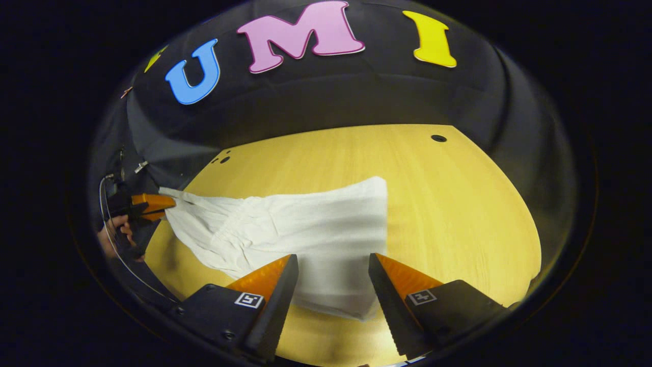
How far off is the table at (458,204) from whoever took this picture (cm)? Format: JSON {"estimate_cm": 24.0}
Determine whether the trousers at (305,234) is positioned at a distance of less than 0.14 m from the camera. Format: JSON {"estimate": false}
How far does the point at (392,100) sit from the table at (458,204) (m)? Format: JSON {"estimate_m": 0.426}
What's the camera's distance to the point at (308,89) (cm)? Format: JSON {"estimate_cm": 44.3}
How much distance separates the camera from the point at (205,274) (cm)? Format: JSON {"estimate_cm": 20.9}
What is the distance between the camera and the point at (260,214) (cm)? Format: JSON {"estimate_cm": 30.4}
